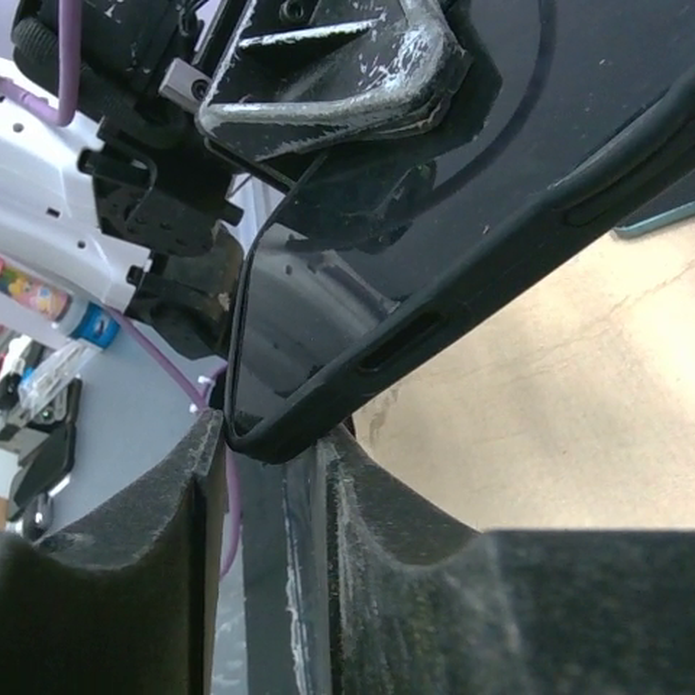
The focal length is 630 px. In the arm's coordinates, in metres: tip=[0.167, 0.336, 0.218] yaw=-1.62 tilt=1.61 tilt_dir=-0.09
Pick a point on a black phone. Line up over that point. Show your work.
Black phone: at (427, 223)
Spot straight below the gripper: (268, 421)
Offset right in the image ~ 0.062 m
Offset up in the image ~ -0.003 m
Image right, in the arm's axes = (cos(yaw), sin(yaw)) = (cos(-1.62), sin(-1.62)) = (-0.049, -0.999)
Image up, in the arm's axes = (-sin(yaw), cos(yaw)) = (0.999, -0.049)
Move = offset right * image right + offset up * image up = 0.062 * (-0.049, -0.999) + (-0.003) * (0.999, -0.049) = (-0.006, -0.062) m
New position = tip + move = (0.167, 0.336) + (-0.006, -0.062) = (0.161, 0.274) m
Distance to move = sqrt((-0.006)**2 + (-0.062)**2) = 0.062 m
Already lined up (within 0.02 m)? 0.062 >= 0.02, so no
